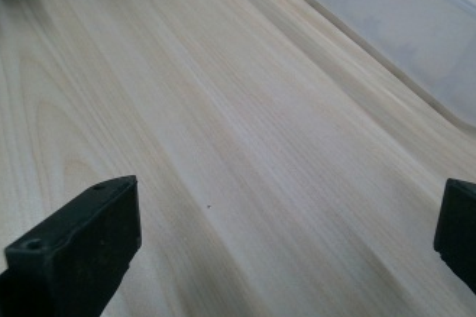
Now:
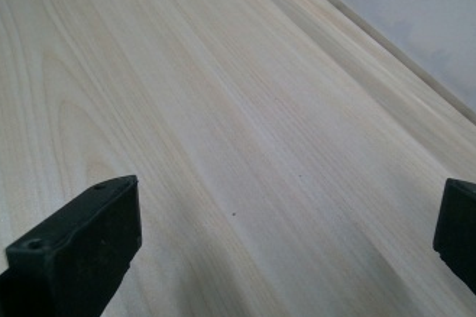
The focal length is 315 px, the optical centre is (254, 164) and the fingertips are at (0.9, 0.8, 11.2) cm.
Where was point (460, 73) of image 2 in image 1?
[425, 65]
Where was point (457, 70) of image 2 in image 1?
[423, 62]
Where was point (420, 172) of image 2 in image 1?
[390, 163]
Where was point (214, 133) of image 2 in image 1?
[190, 129]
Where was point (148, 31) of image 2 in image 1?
[125, 31]
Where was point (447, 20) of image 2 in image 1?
[410, 16]
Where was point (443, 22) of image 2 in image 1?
[407, 17]
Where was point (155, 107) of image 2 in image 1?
[132, 106]
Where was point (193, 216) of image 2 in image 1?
[170, 211]
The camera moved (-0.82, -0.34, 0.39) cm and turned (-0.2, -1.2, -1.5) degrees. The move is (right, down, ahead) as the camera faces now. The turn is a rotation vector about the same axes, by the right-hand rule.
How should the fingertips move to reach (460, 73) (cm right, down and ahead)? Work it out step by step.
Match in image 1: (425, 65)
Lens distortion: small
With the camera's turn undone = (425, 65) rotated by (0.2, 1.2, 1.5) degrees = (436, 67)
Shift in x = 436 − 460 = -24 px
Pixels from centre = 436 − 254 = 182 px
Depth = (focal length × move right − pixels from centre × move ahead) ÷ shift = (315 × (-0.82) − 182 × 0.39) ÷ (-24) = (-258.3 − 70.98) ÷ (-24) = -329.28 ÷ (-24) = 13.7 cm
Right of the camera = (x − centre x) × depth ÷ focal length = (460 − 254) × 13.7 ÷ 315 = 9.0 cm
Down from the camera = (y − centre y) × depth ÷ focal length = (73 − 164) × 13.7 ÷ 315 = -4.0 cm
From the fingertips = (right, down, depth) − fingertips = (9.0, -4.0, 13.7) − (0.9, 0.8, 11.2) = (8.1, -4.8, 2.5) cm
Would the fingertips close on that exact spot? no
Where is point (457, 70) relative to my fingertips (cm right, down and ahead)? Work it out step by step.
Match in image 1: (423, 62)
Lens distortion: small
With the camera's turn undone = (423, 62) rotated by (0.2, 1.2, 1.5) degrees = (434, 64)
Shift in x = 434 − 457 = -23 px
Pixels from centre = 434 − 254 = 180 px
Depth = (focal length × move right − pixels from centre × move ahead) ÷ shift = (315 × (-0.82) − 180 × 0.39) ÷ (-23) = (-258.3 − 70.2) ÷ (-23) = -328.5 ÷ (-23) = 14.3 cm
Right of the camera = (x − centre x) × depth ÷ focal length = (457 − 254) × 14.3 ÷ 315 = 9.2 cm
Down from the camera = (y − centre y) × depth ÷ focal length = (70 − 164) × 14.3 ÷ 315 = -4.3 cm
From the fingertips = (right, down, depth) − fingertips = (9.2, -4.3, 14.3) − (0.9, 0.8, 11.2) = (8.3, -5.1, 3.1) cm
Would the fingertips close on that exact spot? no
